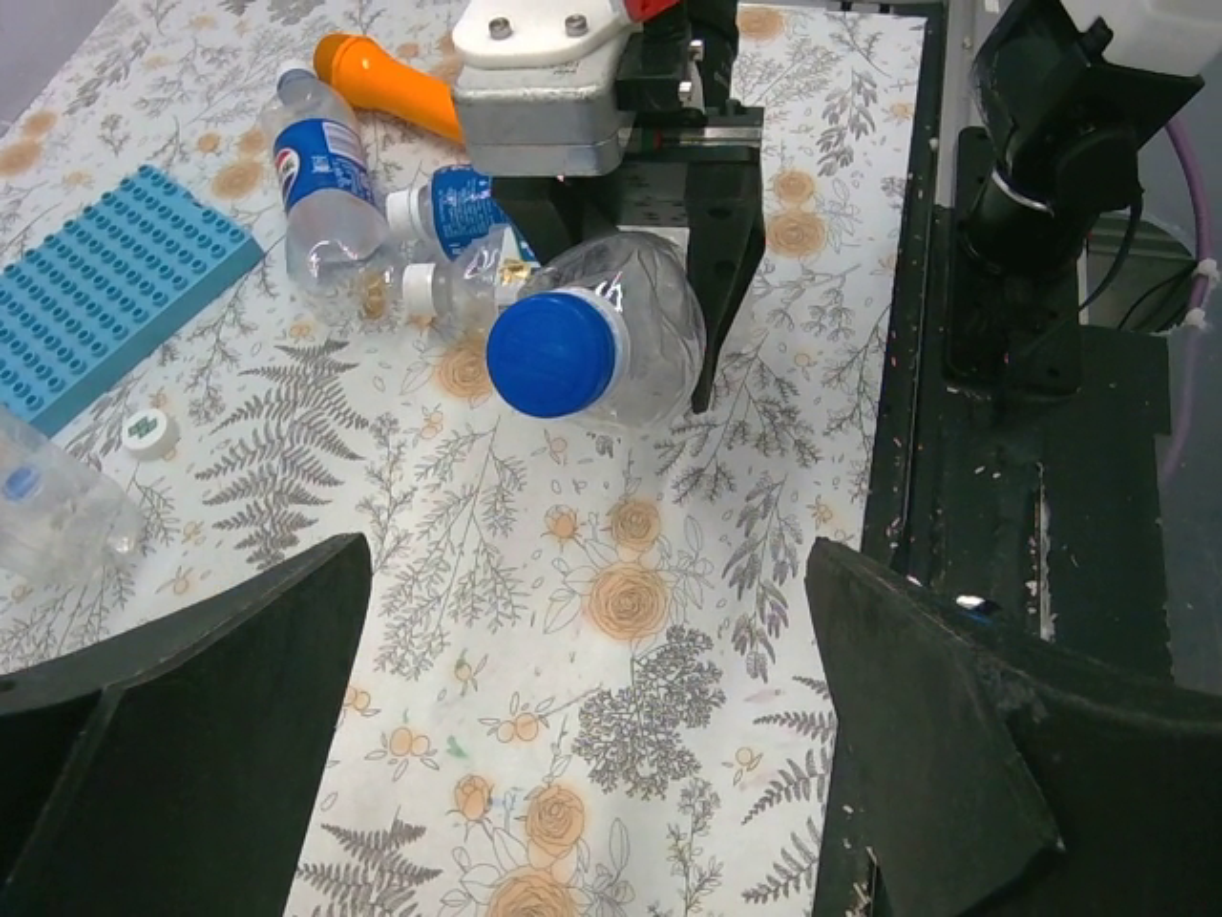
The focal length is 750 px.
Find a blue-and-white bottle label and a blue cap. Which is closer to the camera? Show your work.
Blue-and-white bottle label: at (319, 153), depth ≈ 46.4 cm
Blue cap: at (548, 342), depth ≈ 17.5 cm
Depths: 17.5 < 46.4
Answer: blue cap
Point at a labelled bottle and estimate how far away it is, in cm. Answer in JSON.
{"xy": [346, 258], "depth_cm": 42.3}
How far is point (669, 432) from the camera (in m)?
0.419
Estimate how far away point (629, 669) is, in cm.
36.2
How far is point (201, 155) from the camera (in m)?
0.569
